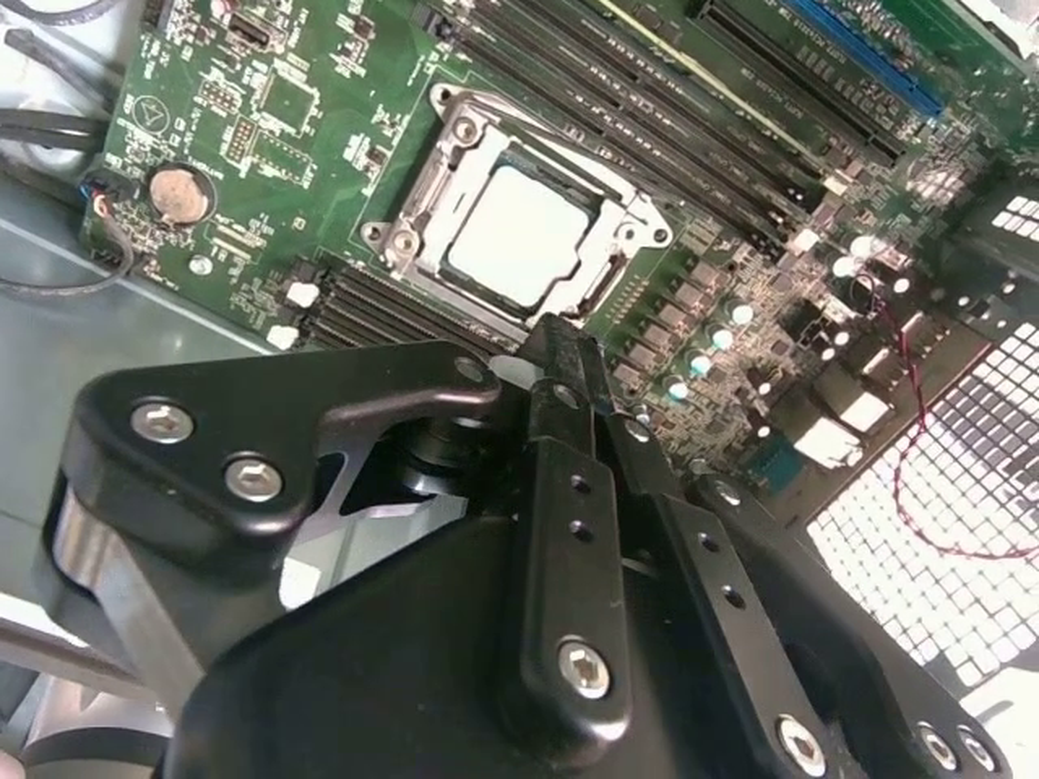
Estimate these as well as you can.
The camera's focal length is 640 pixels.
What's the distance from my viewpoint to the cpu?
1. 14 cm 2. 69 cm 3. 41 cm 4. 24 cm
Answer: 4
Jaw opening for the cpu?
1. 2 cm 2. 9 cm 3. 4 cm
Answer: 3
